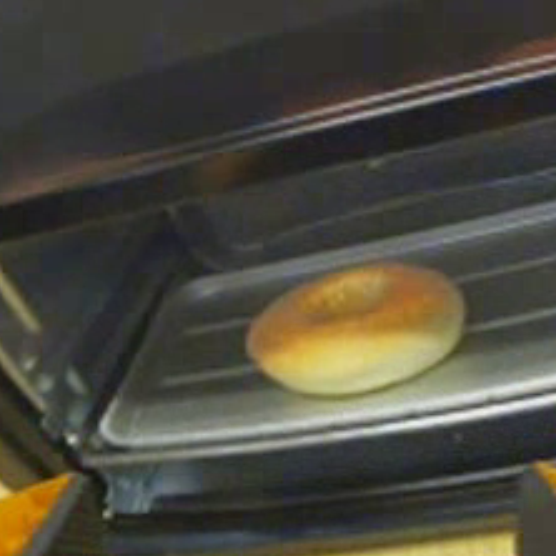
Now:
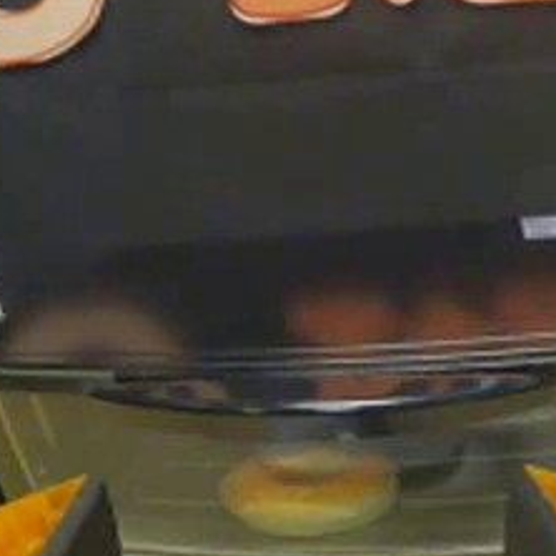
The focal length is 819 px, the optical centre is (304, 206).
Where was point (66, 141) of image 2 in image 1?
[2, 33]
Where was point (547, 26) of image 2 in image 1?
out of view
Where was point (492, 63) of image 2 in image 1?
out of view
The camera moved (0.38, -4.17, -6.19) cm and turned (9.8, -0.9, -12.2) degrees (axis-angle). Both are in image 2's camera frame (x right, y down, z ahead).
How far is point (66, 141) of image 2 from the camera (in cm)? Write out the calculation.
Same point in image 1: (2, 33)
Lens distortion: too large to triangulate
Depth by eye ≈ 84.6 cm
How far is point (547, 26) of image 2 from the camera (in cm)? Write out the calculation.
Same point in image 1: out of view, so can't triangulate
Depth by eye ≈ 72.1 cm
